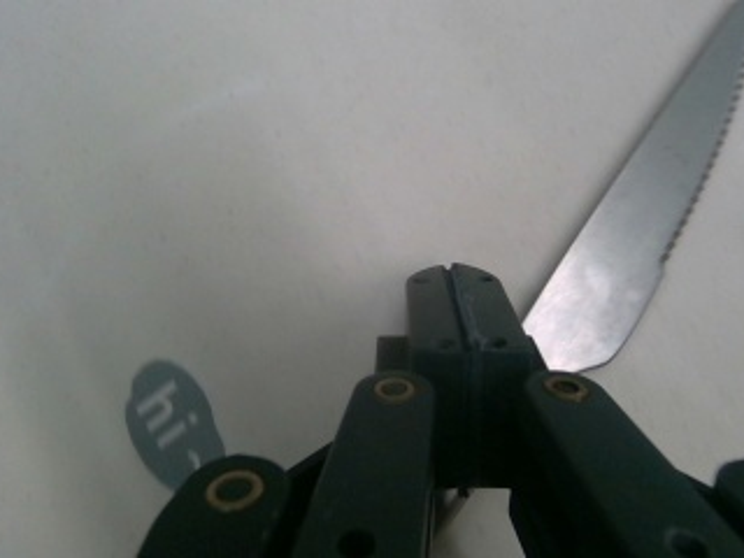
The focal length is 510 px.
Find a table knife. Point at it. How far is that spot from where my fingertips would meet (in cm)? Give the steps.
Where the fingertips would meet: pixel (441, 308), depth ≈ 11.2 cm
Table knife: pixel (635, 231), depth ≈ 11.5 cm
Forward = object depth − fingertip depth = 11.5 − 11.2 = 0.3 cm
Right of the fingertips ≈ 4.5 cm
Down from the fingertips ≈ -1.7 cm
Distance = √(forward² + right² + down²) = √(0.3² + 4.5² + (-1.7)²) = 4.8 cm
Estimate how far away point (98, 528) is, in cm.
10.7
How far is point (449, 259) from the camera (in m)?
0.12
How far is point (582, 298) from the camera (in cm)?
11.2
